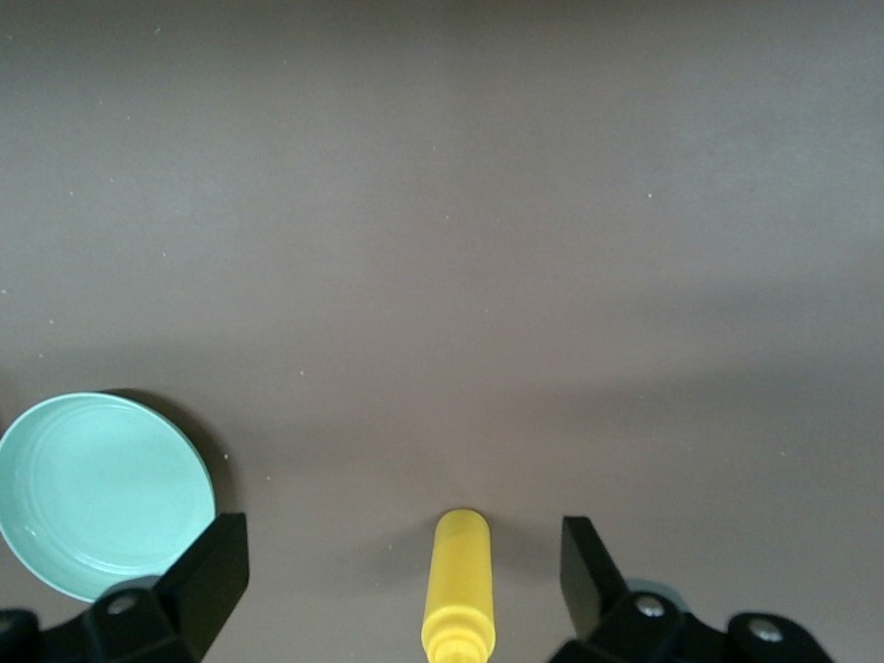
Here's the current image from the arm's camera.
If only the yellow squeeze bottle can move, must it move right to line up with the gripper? No
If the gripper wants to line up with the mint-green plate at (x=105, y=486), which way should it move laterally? Left
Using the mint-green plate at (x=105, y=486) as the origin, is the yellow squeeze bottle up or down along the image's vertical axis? Down
